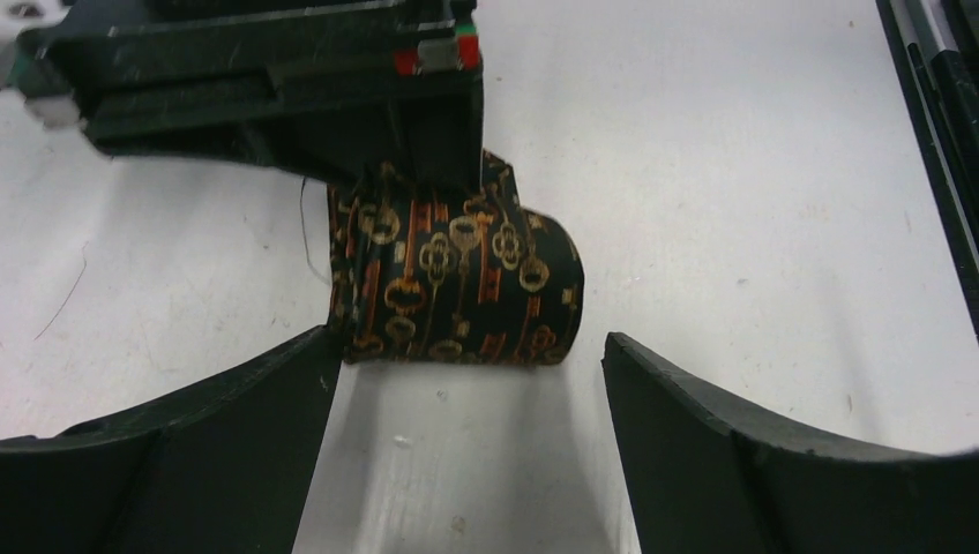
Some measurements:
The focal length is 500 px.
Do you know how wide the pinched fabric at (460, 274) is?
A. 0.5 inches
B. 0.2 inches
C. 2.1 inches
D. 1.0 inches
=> C.
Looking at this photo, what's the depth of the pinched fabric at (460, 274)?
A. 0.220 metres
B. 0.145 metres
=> B.
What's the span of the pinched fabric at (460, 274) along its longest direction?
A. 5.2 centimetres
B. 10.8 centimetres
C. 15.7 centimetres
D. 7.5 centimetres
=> D.
